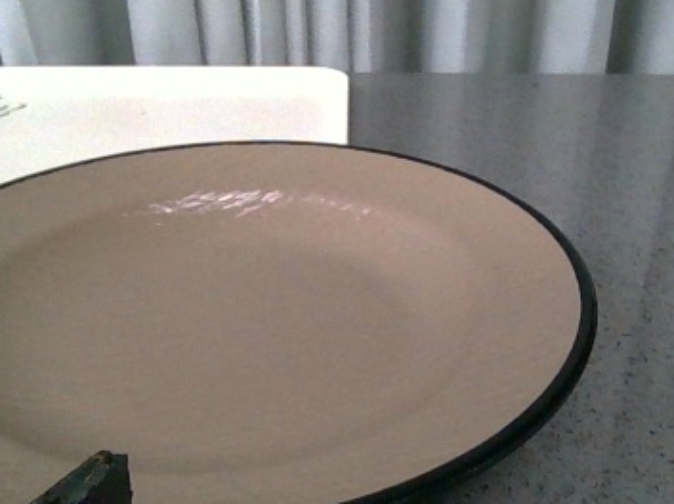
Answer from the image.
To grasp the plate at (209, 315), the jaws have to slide left.
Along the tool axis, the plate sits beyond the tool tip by 16.1 cm.
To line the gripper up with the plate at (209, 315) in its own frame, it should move 6.4 cm left and 7.2 cm down.
